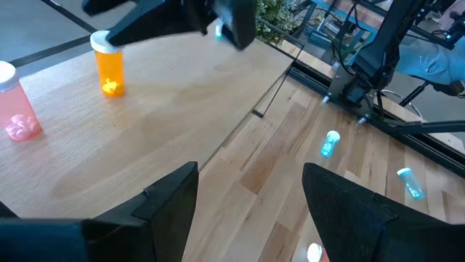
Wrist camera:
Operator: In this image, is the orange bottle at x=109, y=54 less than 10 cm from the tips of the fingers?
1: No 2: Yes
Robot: 1
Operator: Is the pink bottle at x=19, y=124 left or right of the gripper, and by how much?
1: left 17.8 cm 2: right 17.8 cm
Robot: 1
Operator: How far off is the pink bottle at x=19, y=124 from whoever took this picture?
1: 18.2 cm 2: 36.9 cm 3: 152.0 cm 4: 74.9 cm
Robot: 1
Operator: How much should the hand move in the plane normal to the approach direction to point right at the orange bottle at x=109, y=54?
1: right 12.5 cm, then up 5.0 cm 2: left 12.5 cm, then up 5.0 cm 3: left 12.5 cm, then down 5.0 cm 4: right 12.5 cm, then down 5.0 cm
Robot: 2
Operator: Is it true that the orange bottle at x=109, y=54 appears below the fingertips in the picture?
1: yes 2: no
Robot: 2
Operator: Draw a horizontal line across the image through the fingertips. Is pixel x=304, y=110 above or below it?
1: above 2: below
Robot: 1
